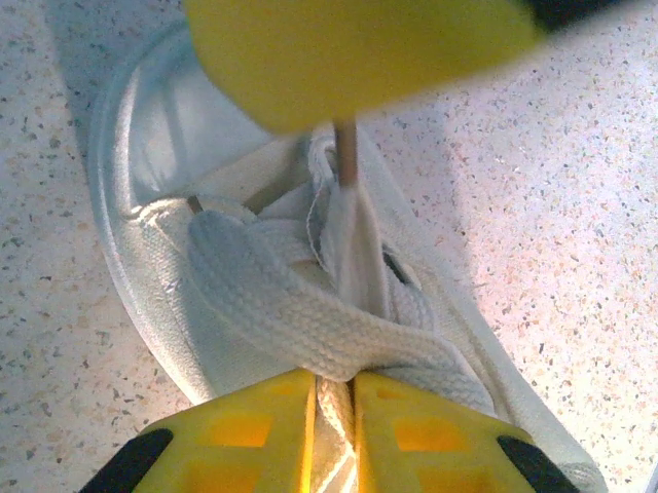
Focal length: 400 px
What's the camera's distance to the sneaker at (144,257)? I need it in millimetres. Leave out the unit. 108
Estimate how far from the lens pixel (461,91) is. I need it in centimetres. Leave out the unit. 20.7
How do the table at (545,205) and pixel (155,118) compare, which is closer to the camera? pixel (155,118)
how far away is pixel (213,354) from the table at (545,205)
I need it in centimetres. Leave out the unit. 19.0
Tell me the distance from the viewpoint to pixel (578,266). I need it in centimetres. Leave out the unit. 21.8
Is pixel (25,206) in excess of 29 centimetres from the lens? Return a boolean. False
